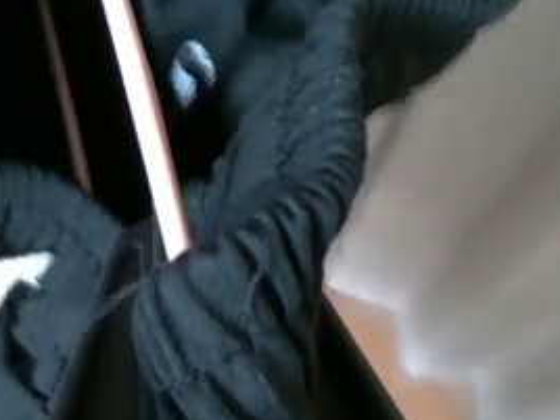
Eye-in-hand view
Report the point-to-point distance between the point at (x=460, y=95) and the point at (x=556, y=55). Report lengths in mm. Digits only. 115
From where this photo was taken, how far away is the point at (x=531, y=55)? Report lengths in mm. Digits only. 783
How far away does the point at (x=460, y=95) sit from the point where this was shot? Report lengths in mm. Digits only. 859
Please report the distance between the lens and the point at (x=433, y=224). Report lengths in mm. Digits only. 1101
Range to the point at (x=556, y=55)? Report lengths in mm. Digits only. 773
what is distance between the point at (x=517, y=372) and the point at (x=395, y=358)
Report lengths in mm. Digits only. 209
